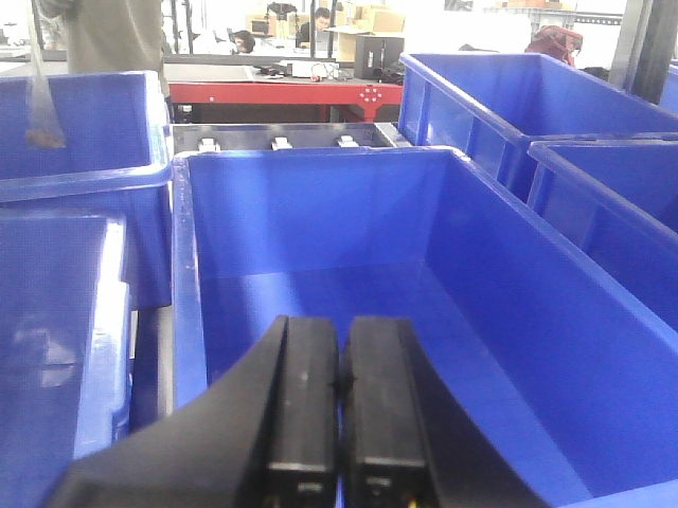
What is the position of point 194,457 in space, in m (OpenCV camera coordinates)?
(-0.017, 0.028, 0.067)

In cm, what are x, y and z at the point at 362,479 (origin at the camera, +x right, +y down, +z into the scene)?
(0.5, 3.5, 7.5)

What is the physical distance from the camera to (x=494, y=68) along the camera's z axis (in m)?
1.148

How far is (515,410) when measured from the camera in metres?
0.514

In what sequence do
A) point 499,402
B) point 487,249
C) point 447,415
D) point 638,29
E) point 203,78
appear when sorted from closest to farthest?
1. point 447,415
2. point 499,402
3. point 487,249
4. point 638,29
5. point 203,78

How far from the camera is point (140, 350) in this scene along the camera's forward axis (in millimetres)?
515

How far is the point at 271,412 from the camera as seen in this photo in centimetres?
8.5

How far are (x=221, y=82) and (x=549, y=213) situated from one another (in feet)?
4.012

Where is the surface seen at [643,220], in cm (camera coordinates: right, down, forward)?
(32.1, -1.2, 53.5)

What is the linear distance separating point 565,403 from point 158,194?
0.418m

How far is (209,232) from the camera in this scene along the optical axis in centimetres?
62.3

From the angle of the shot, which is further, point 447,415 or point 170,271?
point 170,271

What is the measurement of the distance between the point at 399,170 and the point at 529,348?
10.06 inches

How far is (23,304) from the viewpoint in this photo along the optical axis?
1.548 ft

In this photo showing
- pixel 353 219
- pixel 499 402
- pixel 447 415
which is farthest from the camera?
pixel 353 219

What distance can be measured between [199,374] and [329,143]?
83.4 centimetres

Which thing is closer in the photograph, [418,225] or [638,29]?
[418,225]

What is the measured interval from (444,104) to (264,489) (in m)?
0.923

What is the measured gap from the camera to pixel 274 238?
2.130ft

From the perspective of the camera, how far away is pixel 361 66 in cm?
189.6

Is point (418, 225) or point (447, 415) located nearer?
point (447, 415)

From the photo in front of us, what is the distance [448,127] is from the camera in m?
0.931
